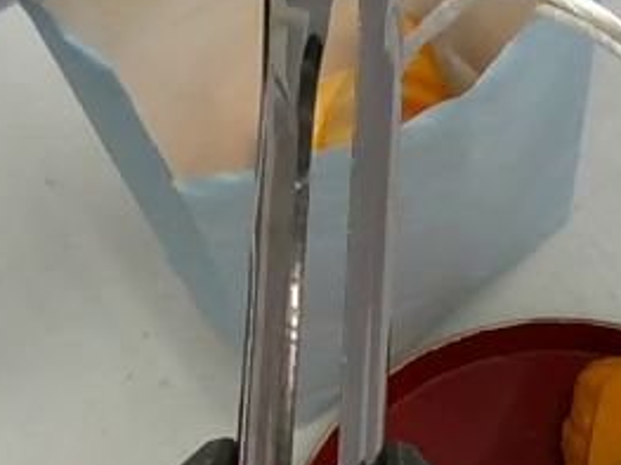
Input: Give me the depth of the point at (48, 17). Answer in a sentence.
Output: I'd say 13.5in.
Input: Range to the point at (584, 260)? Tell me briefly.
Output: 21.7in from the camera.
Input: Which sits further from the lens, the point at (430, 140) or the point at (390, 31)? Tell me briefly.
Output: The point at (430, 140), by depth.
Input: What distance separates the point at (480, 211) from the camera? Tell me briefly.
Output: Roughly 16.9in.
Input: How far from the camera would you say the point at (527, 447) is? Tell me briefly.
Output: Maybe 19.7in.
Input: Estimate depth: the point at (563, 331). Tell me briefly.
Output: 20.3in, roughly.
